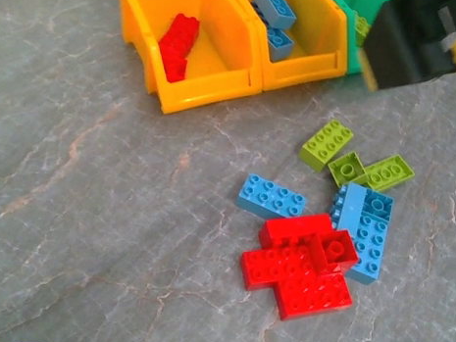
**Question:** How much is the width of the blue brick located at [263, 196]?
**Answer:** 3.7 cm.

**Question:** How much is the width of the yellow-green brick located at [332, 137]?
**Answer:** 3.2 cm.

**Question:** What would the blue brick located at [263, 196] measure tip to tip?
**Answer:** 6.1 cm.

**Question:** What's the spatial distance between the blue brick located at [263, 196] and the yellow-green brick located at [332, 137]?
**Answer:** 12.3 cm.

